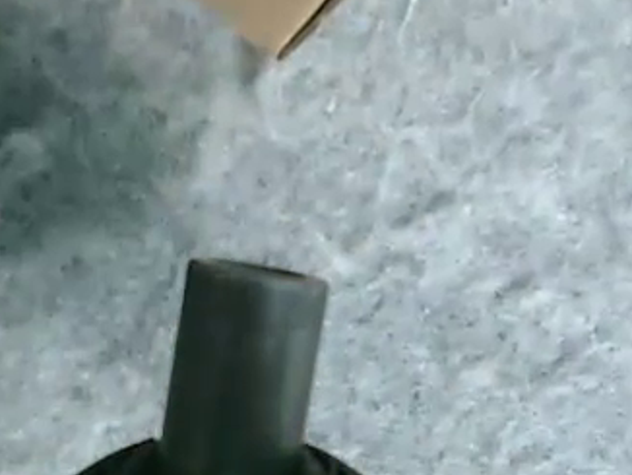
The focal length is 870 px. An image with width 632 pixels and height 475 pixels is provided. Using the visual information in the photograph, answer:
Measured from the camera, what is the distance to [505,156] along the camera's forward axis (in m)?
0.21

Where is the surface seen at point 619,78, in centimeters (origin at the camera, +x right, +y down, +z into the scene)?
(7.3, -3.8, 22.1)

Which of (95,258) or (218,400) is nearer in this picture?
(218,400)

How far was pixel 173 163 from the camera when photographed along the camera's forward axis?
0.18 metres

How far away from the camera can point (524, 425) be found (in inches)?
8.05

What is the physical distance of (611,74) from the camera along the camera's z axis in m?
0.22

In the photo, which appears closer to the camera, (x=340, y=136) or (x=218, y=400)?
(x=218, y=400)

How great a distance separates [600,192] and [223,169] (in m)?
0.09

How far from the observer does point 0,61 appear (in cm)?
17.7

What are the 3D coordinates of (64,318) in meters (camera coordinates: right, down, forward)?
(-0.051, 0.017, 0.175)

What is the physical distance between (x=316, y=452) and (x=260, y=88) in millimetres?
95

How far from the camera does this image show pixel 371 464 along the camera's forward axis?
0.19m

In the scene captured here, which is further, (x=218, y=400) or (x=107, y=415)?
(x=107, y=415)

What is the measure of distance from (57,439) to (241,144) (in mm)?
73

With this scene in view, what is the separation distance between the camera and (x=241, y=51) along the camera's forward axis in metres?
0.19

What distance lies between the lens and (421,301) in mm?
200

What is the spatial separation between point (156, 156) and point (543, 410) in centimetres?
10.7
